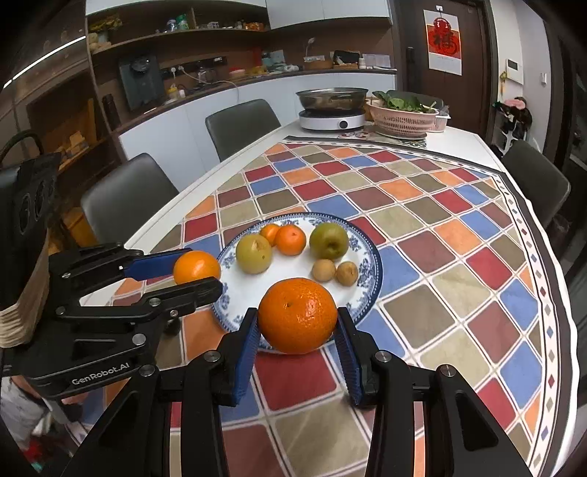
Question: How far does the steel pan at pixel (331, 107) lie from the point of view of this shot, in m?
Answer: 0.632 m

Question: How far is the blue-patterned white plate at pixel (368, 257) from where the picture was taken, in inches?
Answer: 10.8 in

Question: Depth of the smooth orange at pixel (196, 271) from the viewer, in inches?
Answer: 5.5 in

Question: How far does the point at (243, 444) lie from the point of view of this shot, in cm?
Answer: 14.9 cm

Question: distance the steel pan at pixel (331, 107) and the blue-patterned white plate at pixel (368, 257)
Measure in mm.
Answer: 604 mm

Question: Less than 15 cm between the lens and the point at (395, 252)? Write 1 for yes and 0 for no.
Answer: 0

